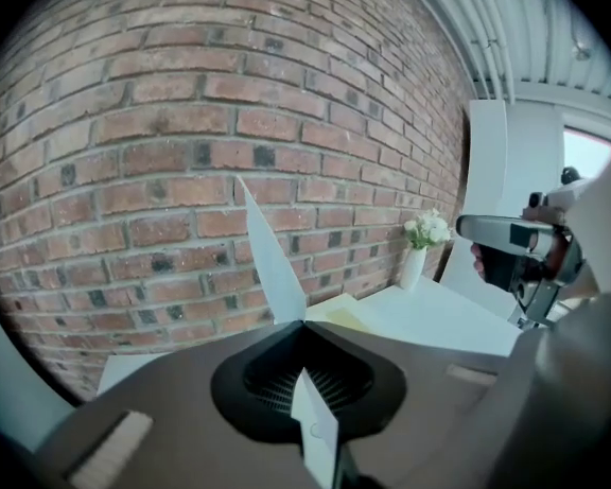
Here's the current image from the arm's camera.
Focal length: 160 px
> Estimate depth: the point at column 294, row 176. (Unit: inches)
11.9 inches
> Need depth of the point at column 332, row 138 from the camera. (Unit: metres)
0.310 metres
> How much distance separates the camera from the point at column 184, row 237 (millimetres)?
239 millimetres
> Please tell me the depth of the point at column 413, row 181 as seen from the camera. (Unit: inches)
20.3 inches
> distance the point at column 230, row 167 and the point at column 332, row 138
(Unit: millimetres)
221 millimetres
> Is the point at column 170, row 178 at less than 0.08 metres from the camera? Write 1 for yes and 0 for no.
0
